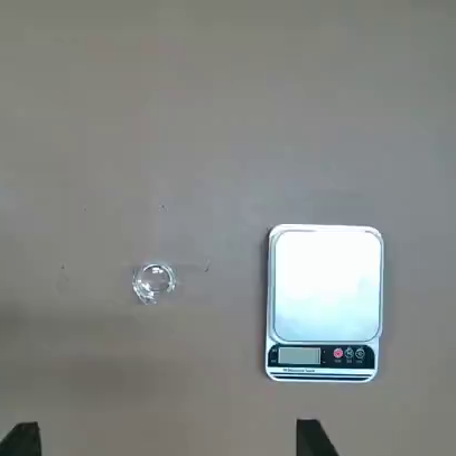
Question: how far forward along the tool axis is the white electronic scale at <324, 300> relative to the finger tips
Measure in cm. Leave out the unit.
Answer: 39.0

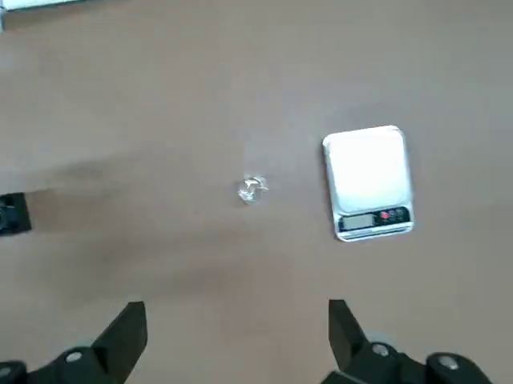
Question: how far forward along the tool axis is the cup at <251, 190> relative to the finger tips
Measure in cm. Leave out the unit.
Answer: 44.4

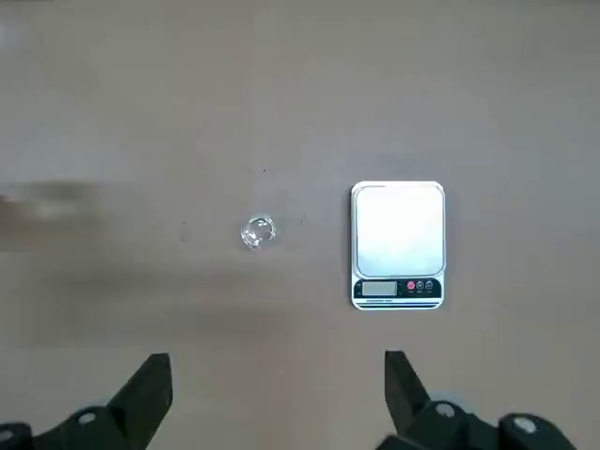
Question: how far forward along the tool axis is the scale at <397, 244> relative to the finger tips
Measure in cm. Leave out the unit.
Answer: 40.6

